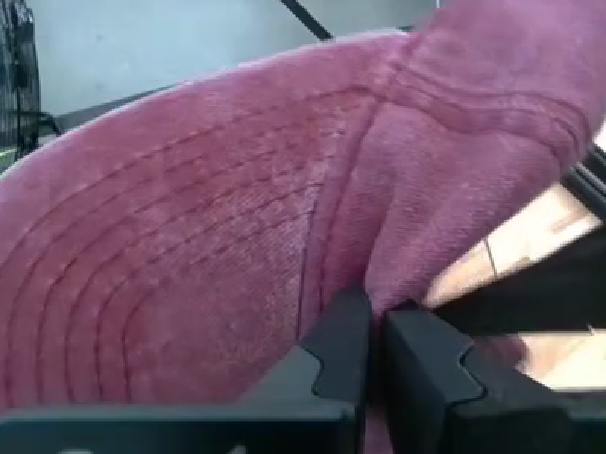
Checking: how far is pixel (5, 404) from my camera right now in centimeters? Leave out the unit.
10.8
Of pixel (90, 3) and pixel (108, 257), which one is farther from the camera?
pixel (90, 3)
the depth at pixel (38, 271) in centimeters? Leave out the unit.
11.1
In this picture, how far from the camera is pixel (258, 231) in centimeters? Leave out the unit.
11.5
